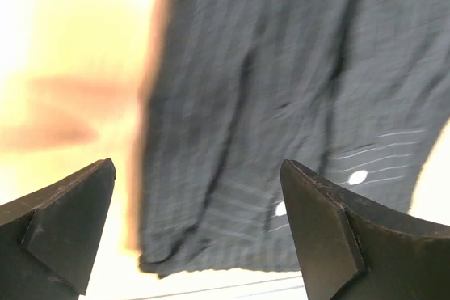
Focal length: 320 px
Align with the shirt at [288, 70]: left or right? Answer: right
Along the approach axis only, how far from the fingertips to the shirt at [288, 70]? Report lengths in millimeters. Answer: 59
